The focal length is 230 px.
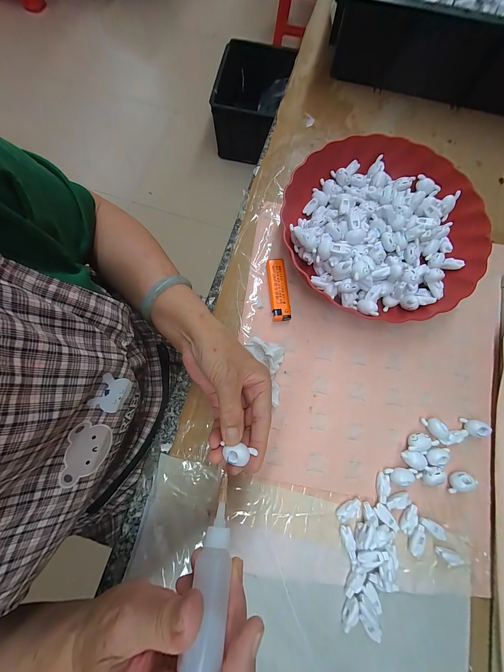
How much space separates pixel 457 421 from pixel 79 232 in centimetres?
46.8

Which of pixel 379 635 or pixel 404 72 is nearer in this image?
pixel 379 635

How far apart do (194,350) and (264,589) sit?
25.5 centimetres

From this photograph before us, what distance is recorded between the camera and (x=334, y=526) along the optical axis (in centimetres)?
25.2

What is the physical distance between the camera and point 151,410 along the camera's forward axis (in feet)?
1.05

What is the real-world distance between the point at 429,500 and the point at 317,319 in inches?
9.43

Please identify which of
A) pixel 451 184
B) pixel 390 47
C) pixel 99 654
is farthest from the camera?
pixel 390 47

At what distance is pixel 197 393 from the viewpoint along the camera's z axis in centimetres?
27.3

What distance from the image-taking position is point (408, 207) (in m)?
0.30

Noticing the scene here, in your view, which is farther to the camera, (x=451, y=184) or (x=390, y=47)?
(x=390, y=47)

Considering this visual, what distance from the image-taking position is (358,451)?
0.27m

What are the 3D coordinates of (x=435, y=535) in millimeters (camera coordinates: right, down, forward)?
(194, 211, 246)

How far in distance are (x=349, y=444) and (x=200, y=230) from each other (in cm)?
126.8

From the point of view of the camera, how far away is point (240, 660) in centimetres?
11.2

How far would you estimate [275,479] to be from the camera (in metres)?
0.26

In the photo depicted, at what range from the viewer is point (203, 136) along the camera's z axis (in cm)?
128.9

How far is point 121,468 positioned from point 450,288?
0.47 meters

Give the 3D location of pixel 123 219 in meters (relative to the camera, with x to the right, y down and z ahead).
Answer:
(-0.155, -0.139, 0.284)

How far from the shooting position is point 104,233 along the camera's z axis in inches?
10.36

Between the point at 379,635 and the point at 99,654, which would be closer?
the point at 99,654

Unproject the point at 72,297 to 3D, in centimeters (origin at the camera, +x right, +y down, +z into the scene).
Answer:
(-14.2, -3.0, 18.6)

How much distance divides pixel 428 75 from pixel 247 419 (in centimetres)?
58.7

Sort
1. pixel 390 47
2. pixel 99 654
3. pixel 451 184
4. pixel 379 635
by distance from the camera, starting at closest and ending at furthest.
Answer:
pixel 99 654, pixel 379 635, pixel 451 184, pixel 390 47
